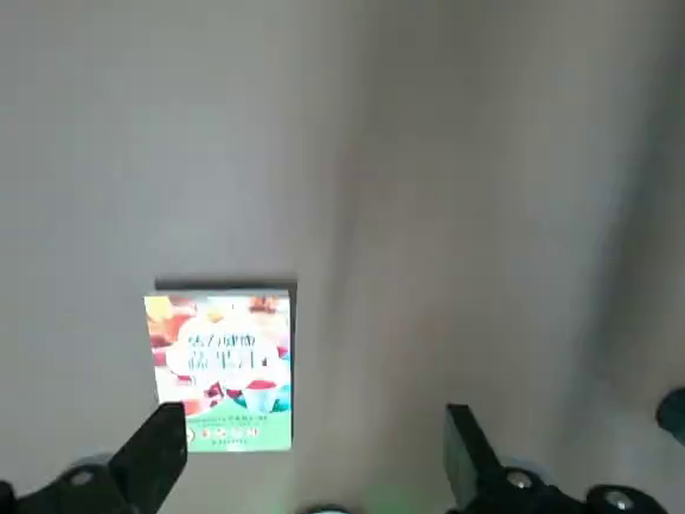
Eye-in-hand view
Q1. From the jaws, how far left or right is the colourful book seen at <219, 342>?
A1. The lateral offset of the colourful book seen at <219, 342> from the gripper fingertips is 15.2 cm left.

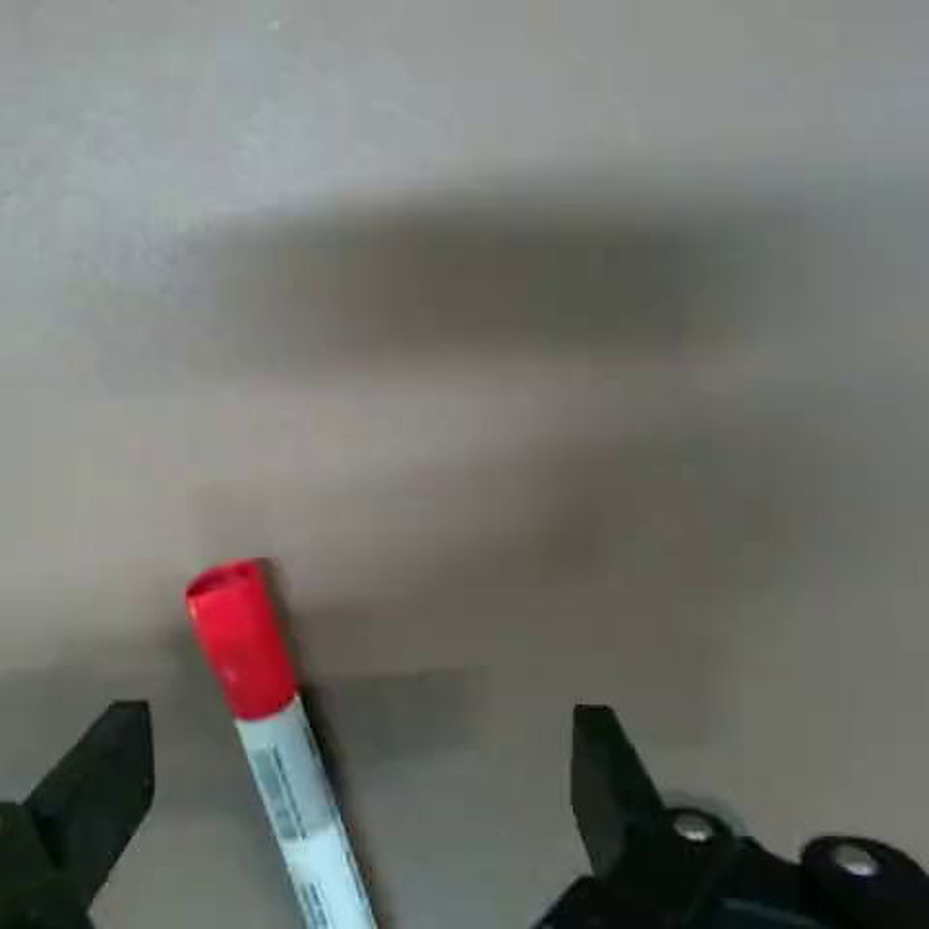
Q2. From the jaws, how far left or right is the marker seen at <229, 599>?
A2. The lateral offset of the marker seen at <229, 599> from the gripper fingertips is 2.6 cm left.

